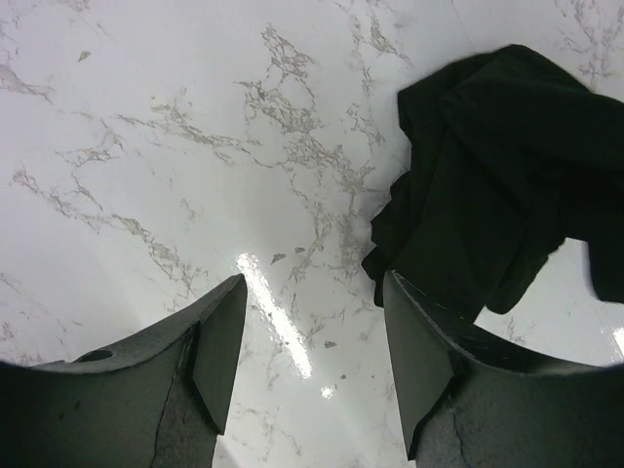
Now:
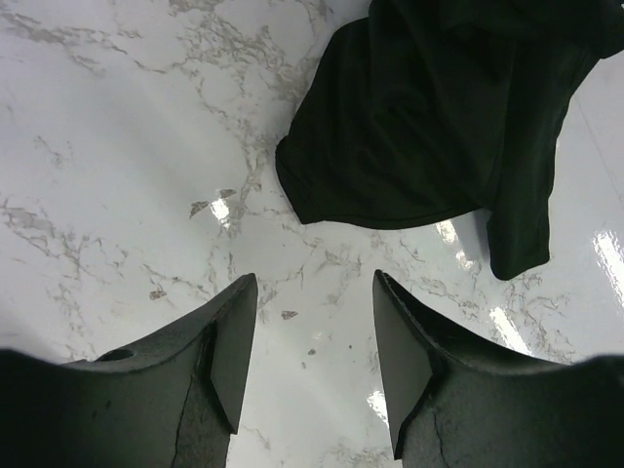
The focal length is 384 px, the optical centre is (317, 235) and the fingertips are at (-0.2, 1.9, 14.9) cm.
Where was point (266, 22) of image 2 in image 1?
[341, 143]
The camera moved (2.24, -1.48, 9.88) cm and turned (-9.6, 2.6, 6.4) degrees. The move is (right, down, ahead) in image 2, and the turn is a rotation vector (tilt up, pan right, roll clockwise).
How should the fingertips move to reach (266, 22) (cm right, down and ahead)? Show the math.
Match in image 1: (341, 143)
Lens distortion: small
Without the rotation = (341, 143) rotated by (9.6, -2.6, -6.4) degrees = (310, 70)
Shift in y = 70 - 22 = 48 px
Pixels from centre = 70 - 235 = -165 px
Depth = (focal length * move down - pixels from centre * move ahead) / shift = (384 * (-1.48) - (-165) * 9.88) / 48 = (-568.32 - (-1630.2)) / 48 = 1061.88 / 48 = 22.1 cm
Right of the camera ~ -3.0 cm
Down from the camera ~ -12.4 cm
Offset = (right, down, depth) - fingertips = (-3.0, -12.4, 22.1) - (-0.2, 1.9, 14.9) = (-2.8, -14.3, 7.2) cm
Between the fingers? no
